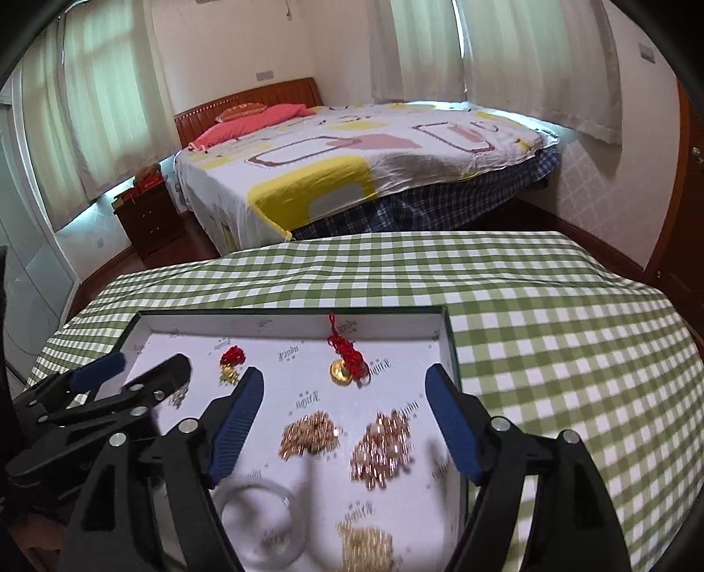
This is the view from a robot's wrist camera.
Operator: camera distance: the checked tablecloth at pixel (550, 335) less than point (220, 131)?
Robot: Yes
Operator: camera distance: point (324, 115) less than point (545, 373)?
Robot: No
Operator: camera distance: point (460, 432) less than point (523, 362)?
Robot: Yes
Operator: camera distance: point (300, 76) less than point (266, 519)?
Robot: No
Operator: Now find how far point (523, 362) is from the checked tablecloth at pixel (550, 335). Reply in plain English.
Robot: The estimated distance from point (523, 362) to the checked tablecloth at pixel (550, 335) is 0.047 meters.
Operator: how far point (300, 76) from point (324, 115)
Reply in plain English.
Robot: The vector from point (300, 76) to point (324, 115) has a length of 1.209 meters.
